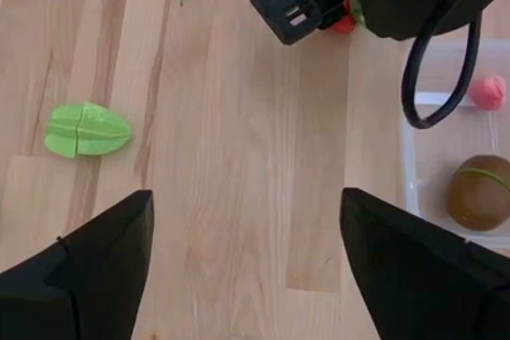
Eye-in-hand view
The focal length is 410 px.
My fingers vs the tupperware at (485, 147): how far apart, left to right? 25.1 cm to the right
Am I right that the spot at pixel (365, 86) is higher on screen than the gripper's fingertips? yes
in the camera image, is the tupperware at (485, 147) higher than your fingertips yes
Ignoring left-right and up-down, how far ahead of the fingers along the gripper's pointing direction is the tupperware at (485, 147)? 25.5 cm
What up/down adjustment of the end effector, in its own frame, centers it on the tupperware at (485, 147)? 8.6 cm down
